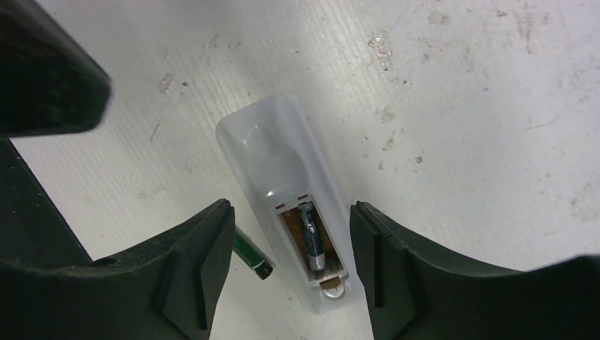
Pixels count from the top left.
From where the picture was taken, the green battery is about 0.192 meters away.
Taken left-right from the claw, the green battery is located 0.028 meters to the left.
